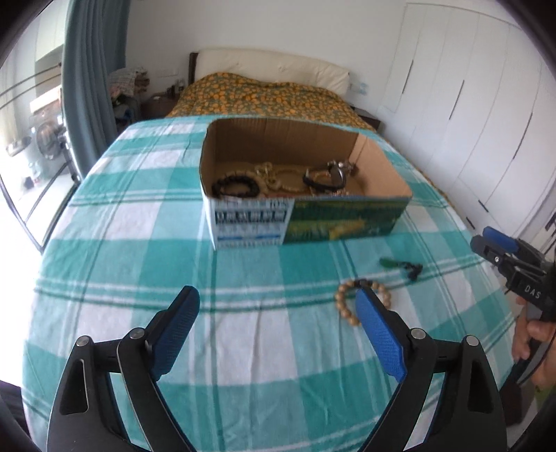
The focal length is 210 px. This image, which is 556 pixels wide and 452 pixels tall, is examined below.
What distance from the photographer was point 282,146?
0.373m

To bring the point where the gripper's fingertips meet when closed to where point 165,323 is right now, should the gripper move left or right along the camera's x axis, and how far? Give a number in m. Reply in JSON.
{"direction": "left", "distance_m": 0.045}

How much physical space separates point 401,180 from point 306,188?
159 mm

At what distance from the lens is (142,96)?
1.612 metres

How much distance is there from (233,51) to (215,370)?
233.1cm

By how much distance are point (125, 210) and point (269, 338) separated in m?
0.275

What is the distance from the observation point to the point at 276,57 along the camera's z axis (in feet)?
5.326

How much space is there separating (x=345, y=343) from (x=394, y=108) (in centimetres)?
281.7

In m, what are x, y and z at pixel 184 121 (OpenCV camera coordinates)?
(-0.268, -0.317, 0.527)

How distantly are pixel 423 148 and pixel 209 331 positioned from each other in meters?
2.448

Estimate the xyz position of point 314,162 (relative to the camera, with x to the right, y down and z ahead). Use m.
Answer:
(0.076, -0.136, 0.411)

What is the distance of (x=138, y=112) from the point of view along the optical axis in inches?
62.34

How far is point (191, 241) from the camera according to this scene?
0.839 feet

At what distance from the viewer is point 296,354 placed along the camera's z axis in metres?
0.183

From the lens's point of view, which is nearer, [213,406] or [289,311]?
[213,406]

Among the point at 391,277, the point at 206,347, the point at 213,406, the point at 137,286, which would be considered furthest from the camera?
the point at 391,277

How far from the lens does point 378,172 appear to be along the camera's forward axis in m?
0.342

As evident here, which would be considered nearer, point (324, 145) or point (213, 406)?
point (213, 406)

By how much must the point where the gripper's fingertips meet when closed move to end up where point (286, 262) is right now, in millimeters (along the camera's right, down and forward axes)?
(13, 4, 128)

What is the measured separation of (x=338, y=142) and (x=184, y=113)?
140.9 centimetres

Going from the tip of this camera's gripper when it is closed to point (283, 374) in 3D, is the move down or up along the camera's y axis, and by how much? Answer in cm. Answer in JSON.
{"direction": "down", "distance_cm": 9.9}

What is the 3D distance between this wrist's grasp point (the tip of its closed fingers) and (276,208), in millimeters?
106

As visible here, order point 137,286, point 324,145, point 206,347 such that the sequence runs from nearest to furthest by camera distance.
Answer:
1. point 206,347
2. point 137,286
3. point 324,145

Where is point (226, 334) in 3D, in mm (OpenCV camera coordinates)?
(-48, 101, 187)

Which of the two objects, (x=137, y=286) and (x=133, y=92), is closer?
(x=137, y=286)

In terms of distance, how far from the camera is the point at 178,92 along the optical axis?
5.916 feet

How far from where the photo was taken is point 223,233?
235mm
